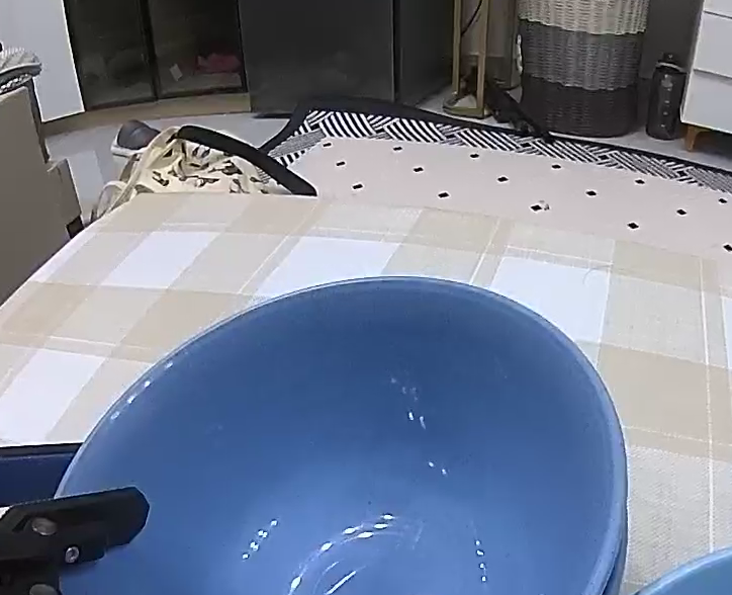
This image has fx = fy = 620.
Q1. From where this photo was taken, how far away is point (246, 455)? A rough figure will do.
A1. around 0.2m

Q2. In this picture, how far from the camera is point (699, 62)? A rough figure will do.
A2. around 1.3m

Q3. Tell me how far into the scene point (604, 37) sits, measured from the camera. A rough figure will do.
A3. around 1.4m

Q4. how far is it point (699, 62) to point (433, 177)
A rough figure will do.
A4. around 0.7m

